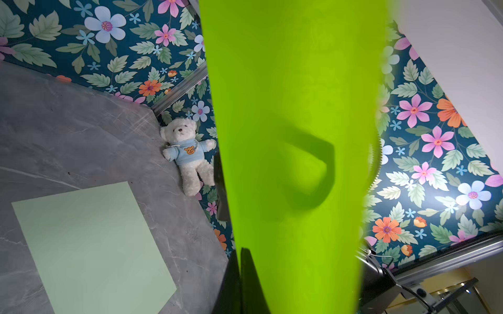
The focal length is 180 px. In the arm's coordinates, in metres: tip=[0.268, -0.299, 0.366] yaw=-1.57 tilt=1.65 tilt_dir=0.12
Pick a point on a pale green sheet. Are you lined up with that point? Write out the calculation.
Pale green sheet: at (90, 244)
Where the gripper would land if lowered straight down: below the picture
Error right in the picture ≈ -0.021 m
Error up in the picture ≈ 0.203 m
Picture right, in the arm's axes = (cos(yaw), sin(yaw)) = (cos(-1.57), sin(-1.57)) = (0.001, -1.000)
Picture up, in the arm's axes = (-sin(yaw), cos(yaw)) = (1.000, 0.001)
Move = error right · picture right + error up · picture up = -0.021 · (0.001, -1.000) + 0.203 · (1.000, 0.001) = (0.203, 0.021) m
Goal = tip + move = (0.268, -0.299) + (0.203, 0.021) = (0.471, -0.278) m
Length of the move = √(0.203² + 0.021²) = 0.204 m
Lined up (within 0.02 m)? 0.204 ≥ 0.02, so no
